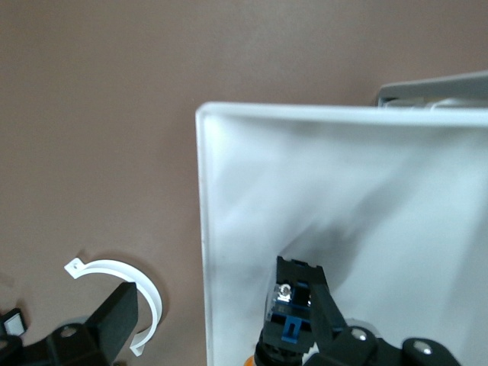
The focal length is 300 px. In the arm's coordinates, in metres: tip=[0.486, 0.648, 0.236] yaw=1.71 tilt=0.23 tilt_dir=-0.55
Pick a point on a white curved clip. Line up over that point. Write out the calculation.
White curved clip: pixel (77, 268)
Spot straight below the gripper: (236, 260)
Error right in the picture: about -0.291 m
Error up in the picture: about -0.153 m
Picture right, in the arm's axes = (cos(yaw), sin(yaw)) = (cos(1.71), sin(1.71)) = (-0.139, 0.990)
Picture up, in the arm's axes = (-sin(yaw), cos(yaw)) = (-0.990, -0.139)
Move = error right * picture right + error up * picture up = -0.291 * (-0.139, 0.990) + (-0.153) * (-0.990, -0.139) = (0.192, -0.267) m
Goal = tip + move = (0.486, 0.648) + (0.192, -0.267) = (0.678, 0.381) m
Distance to move = sqrt(0.192^2 + (-0.267)^2) = 0.329 m
Lined up before the move (within 0.02 m)? 0.329 >= 0.02, so no
